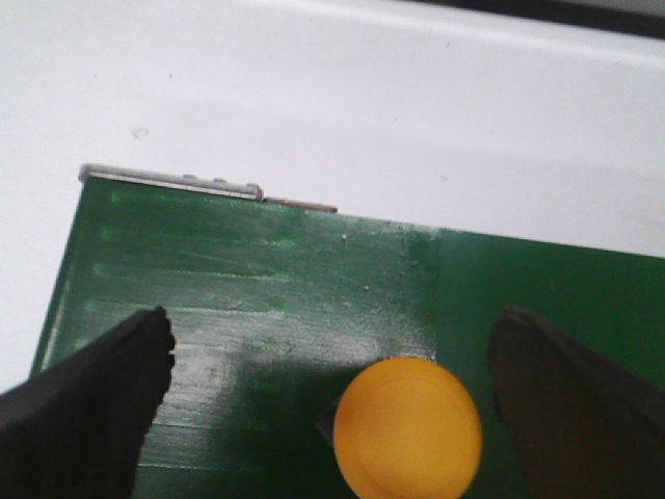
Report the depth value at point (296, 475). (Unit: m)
Close to 0.191 m.
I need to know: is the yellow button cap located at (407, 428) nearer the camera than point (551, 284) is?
Yes.
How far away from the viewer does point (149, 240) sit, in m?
About 0.213 m from the camera.
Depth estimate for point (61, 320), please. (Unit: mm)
About 204 mm.
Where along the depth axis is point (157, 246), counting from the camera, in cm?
About 21.2 cm.
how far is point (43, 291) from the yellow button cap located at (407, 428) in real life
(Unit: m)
About 0.223 m.
